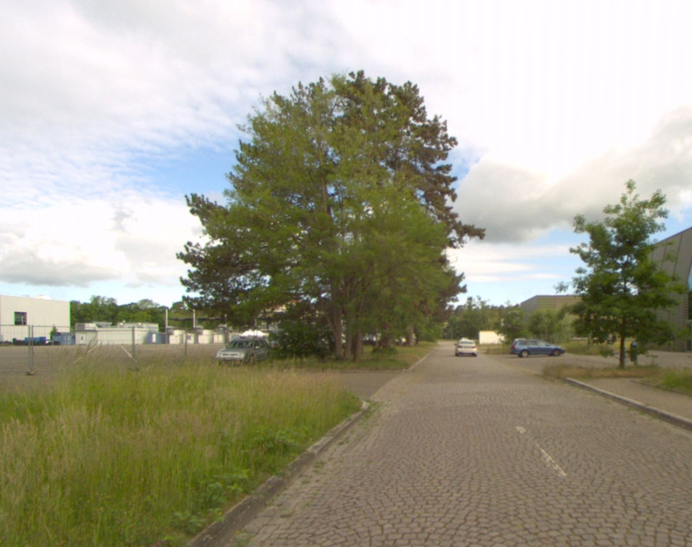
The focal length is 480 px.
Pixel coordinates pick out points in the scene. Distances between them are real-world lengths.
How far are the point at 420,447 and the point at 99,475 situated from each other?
4302mm

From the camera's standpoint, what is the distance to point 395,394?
47.2 feet

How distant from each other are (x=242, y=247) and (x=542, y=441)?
22.7 m

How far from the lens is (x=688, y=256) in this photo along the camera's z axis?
3447 centimetres

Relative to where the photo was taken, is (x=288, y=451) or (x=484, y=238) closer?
(x=288, y=451)

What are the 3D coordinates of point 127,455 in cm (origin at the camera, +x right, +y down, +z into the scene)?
(-194, 169, 474)

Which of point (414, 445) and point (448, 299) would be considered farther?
point (448, 299)

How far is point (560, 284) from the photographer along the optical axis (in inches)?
729

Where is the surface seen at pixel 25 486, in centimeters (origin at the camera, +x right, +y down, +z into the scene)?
(-248, 172, 424)

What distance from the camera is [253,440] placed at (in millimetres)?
6184

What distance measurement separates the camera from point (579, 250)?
789 inches

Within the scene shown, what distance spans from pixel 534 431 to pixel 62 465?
6.56m

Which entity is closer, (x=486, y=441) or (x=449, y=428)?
(x=486, y=441)

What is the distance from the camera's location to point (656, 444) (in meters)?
6.63

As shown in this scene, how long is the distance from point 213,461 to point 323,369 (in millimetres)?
17697

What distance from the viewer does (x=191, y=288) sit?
3291cm

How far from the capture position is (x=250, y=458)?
19.2 ft

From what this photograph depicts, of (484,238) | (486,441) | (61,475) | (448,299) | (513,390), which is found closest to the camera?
(61,475)

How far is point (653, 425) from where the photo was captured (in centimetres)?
820

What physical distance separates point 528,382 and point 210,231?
1696 cm

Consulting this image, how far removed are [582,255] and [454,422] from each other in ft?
44.8

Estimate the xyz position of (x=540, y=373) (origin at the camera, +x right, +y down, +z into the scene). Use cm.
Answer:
(903, 456, 2074)

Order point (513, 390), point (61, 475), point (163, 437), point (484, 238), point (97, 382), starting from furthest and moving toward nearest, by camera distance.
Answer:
point (484, 238) → point (513, 390) → point (97, 382) → point (163, 437) → point (61, 475)
